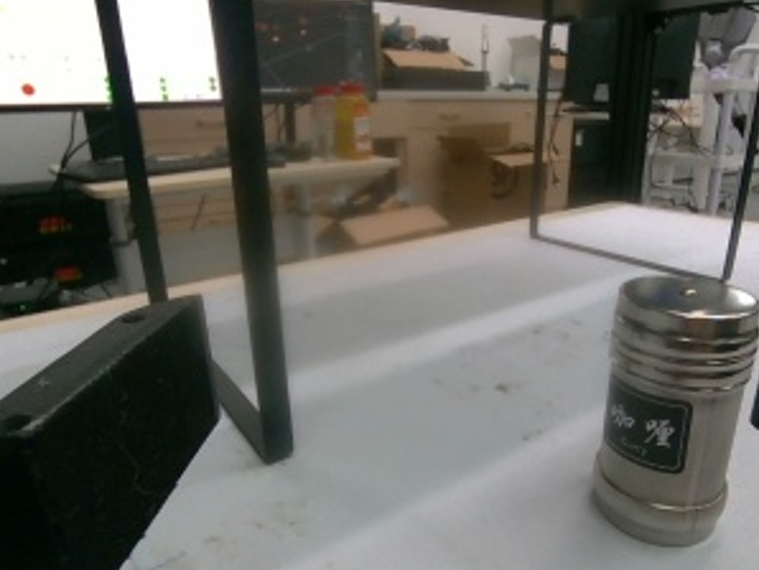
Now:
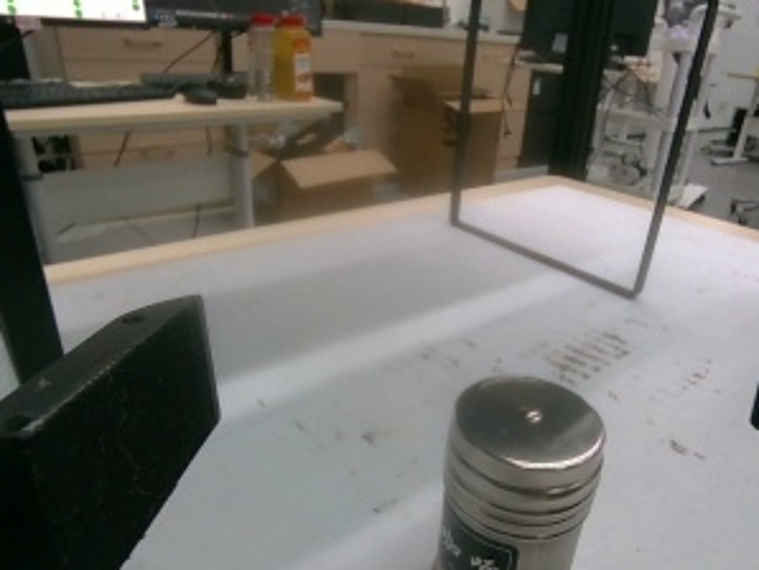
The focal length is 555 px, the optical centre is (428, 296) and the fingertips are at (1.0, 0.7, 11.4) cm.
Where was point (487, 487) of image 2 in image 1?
[661, 343]
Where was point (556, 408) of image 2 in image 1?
[709, 288]
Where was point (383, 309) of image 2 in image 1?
[487, 300]
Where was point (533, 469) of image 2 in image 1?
[703, 320]
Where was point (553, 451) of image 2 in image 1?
[717, 310]
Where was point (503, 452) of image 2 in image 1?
[673, 309]
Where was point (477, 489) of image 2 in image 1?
[650, 349]
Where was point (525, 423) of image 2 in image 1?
[686, 296]
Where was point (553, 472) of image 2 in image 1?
[721, 322]
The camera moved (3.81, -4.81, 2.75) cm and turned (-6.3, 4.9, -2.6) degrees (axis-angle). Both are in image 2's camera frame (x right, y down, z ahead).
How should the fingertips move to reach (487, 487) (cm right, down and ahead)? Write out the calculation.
Same point in image 1: (661, 343)
Lens distortion: small
With the camera's turn undone = (661, 343) rotated by (6.3, -4.9, 2.6) degrees = (605, 290)
Disparity in y = 290 - 487 = -197 px
Pixels from centre = 290 - 296 = -6 px
Depth = (focal length * move down - pixels from centre * move ahead) / disparity = (555 * (-4.81) - (-6) * 2.75) / (-197) = (-2669.55 - (-16.5)) / (-197) = -2653.05 / (-197) = 13.5 cm
Right of the camera = (x - centre x) * depth / focal length = (487 - 428) * 13.5 / 555 = 1.4 cm
Down from the camera = (y - centre y) * depth / focal length = (487 - 296) * 13.5 / 555 = 4.6 cm
From the fingertips = (right, down, depth) - fingertips = (1.4, 4.6, 13.5) - (1.0, 0.7, 11.4) = (0.4, 3.9, 2.1) cm
If I closed now, would that point be between the fingertips? no
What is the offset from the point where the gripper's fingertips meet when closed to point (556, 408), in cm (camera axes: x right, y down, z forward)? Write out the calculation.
Same point in image 1: (709, 288)
Lens distortion: small
With the camera's turn undone = (709, 288) rotated by (6.3, -4.9, 2.6) degrees = (655, 239)
Disparity in y = 239 - 408 = -169 px
Pixels from centre = 239 - 296 = -57 px
Depth = (focal length * move down - pixels from centre * move ahead) / disparity = (555 * (-4.81) - (-57) * 2.75) / (-169) = (-2669.55 - (-156.75)) / (-169) = -2512.8 / (-169) = 14.9 cm
Right of the camera = (x - centre x) * depth / focal length = (556 - 428) * 14.9 / 555 = 3.4 cm
Down from the camera = (y - centre y) * depth / focal length = (408 - 296) * 14.9 / 555 = 3.0 cm
From the fingertips = (right, down, depth) - fingertips = (3.4, 3.0, 14.9) - (1.0, 0.7, 11.4) = (2.4, 2.3, 3.5) cm
If I closed now, would that point be between the fingertips? no
